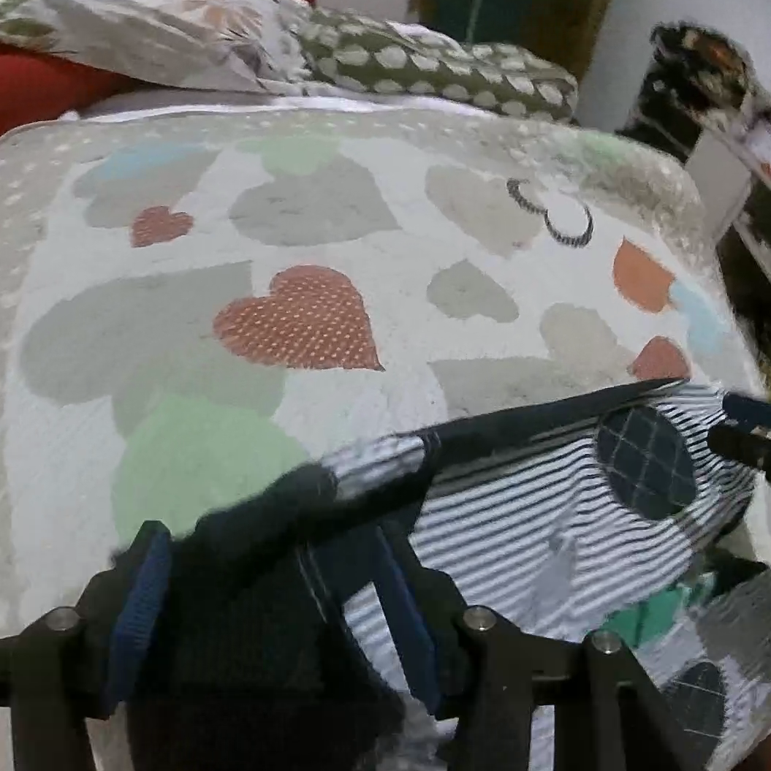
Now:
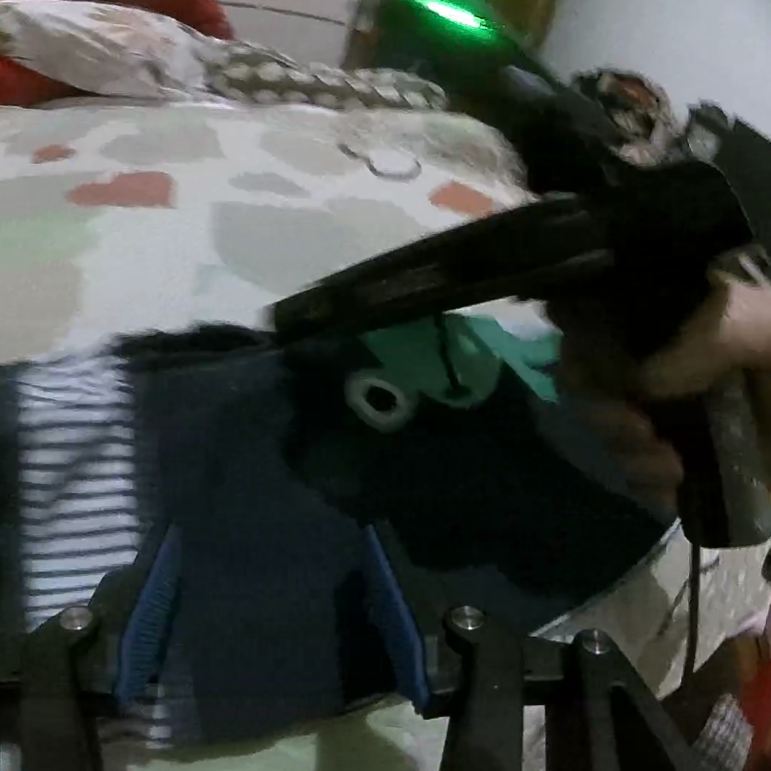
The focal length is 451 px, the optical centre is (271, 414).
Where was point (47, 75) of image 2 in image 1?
[105, 69]
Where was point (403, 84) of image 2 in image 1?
[535, 72]
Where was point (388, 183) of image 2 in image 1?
[573, 257]
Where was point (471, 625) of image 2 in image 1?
on the gripper
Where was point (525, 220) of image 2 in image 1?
moved
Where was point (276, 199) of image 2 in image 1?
[490, 332]
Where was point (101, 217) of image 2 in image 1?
[290, 400]
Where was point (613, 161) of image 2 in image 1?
moved
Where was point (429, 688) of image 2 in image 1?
on the gripper
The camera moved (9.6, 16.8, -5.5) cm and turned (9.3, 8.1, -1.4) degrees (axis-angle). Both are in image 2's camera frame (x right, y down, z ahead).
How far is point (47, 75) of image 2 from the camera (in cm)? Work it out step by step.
Match in image 1: (105, 69)
Lens distortion: too large to triangulate
Depth ≈ 47.4 cm
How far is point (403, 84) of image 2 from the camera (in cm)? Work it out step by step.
Match in image 1: (535, 72)
Lens distortion: too large to triangulate
Depth ≈ 60.6 cm
